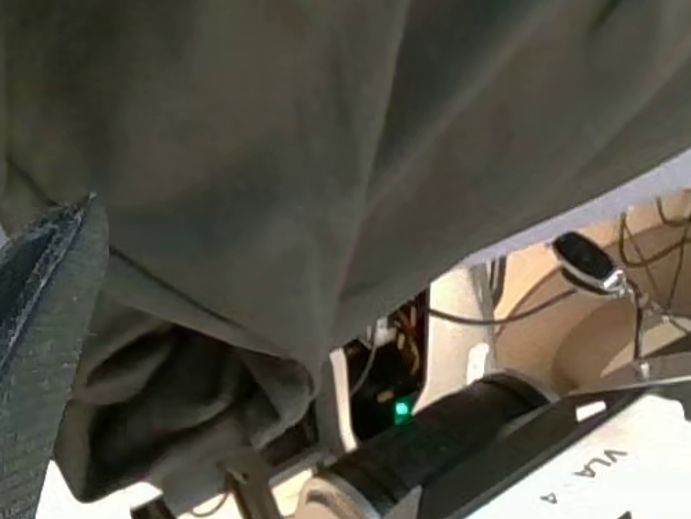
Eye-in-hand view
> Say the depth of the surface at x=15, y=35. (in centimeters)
Roughly 15.7 cm.
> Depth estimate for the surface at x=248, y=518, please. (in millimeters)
I'd say 773 mm.
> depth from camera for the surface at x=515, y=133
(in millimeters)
About 236 mm from the camera.
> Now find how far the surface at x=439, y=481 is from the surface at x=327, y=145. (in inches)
Around 13.4 in, point to point.
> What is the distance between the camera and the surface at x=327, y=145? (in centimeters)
Roughly 19.4 cm from the viewpoint.
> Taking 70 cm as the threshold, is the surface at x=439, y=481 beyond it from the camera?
no
